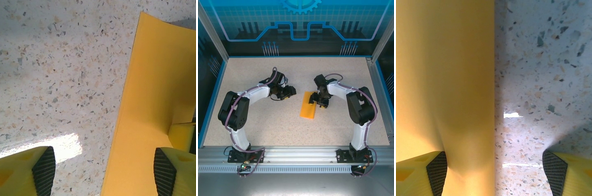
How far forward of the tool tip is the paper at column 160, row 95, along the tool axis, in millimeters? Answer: 114 millimetres
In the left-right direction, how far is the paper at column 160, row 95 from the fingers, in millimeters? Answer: Right: 56 millimetres
